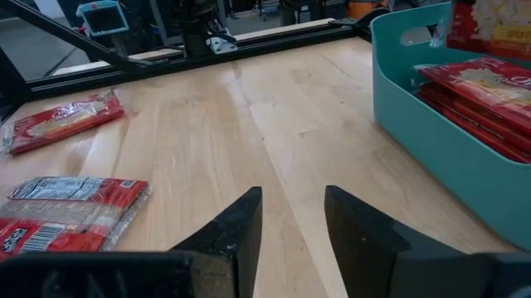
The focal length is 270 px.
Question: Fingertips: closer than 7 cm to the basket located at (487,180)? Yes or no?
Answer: no

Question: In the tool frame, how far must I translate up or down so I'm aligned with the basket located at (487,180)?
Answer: down: 1.3 in

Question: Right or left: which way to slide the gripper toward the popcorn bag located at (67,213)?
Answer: left

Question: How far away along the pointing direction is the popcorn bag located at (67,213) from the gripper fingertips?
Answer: 5.0 in

